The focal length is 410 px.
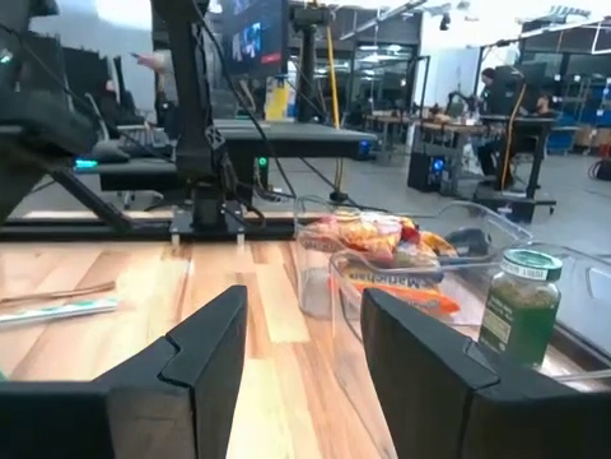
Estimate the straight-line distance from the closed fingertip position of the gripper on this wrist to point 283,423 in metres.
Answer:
0.238

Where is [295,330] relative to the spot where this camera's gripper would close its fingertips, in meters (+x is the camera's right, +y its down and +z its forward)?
(-0.012, 0.086, 0.318)

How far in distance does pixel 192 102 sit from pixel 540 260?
459 mm

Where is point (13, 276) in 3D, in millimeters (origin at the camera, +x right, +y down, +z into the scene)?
(-369, 59, 491)

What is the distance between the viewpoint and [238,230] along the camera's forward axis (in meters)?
0.648

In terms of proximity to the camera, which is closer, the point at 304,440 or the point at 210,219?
the point at 304,440

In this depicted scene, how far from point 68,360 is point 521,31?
545.3cm

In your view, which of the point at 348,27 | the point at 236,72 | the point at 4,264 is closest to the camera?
the point at 4,264

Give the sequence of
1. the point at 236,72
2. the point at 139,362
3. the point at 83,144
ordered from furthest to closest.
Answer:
the point at 236,72 > the point at 83,144 > the point at 139,362

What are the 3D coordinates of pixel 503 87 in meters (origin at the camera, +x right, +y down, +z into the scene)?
(1.656, -1.195, 3.613)

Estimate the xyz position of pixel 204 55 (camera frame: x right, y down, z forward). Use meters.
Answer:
(-0.141, -0.240, 0.561)

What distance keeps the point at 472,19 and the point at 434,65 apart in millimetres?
579

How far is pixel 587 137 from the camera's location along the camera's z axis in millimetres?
5004

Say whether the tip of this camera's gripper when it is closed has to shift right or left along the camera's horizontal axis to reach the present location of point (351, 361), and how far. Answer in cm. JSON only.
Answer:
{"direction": "right", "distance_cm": 4.1}

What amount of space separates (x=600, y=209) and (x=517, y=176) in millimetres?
777

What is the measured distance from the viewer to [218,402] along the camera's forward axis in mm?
74

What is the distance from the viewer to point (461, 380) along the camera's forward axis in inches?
2.48

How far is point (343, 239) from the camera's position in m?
0.447

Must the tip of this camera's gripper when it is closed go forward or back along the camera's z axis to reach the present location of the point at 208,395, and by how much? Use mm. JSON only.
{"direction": "back", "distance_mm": 43}

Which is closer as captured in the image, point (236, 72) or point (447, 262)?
point (447, 262)

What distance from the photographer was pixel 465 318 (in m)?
0.453

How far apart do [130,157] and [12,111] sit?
745mm

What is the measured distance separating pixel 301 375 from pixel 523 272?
201 millimetres

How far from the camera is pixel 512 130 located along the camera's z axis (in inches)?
140.41

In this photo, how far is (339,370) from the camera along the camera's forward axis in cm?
36.5

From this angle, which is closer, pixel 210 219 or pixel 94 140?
pixel 94 140

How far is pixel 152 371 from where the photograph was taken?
0.197ft
